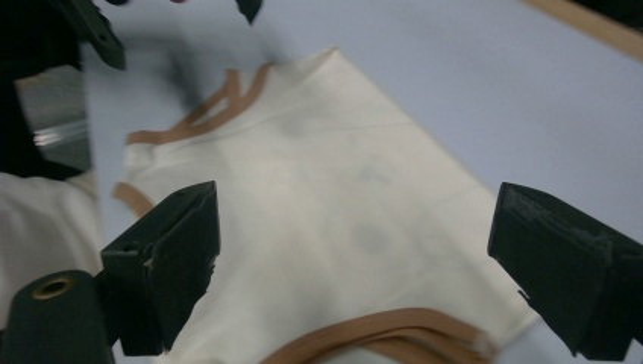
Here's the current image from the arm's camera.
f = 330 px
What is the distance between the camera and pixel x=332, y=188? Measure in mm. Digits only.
236

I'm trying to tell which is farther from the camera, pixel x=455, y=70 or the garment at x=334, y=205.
pixel x=455, y=70

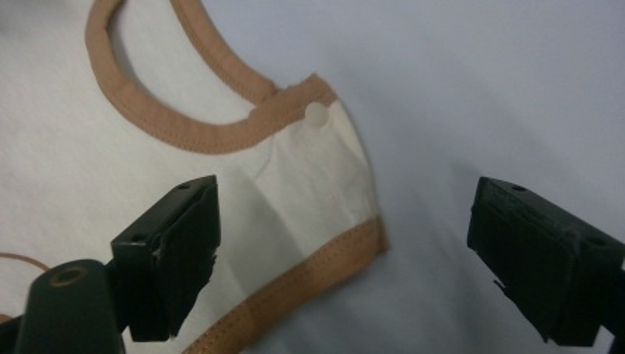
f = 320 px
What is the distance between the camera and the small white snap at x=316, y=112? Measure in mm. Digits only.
124

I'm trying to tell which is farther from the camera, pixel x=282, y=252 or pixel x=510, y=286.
pixel x=282, y=252

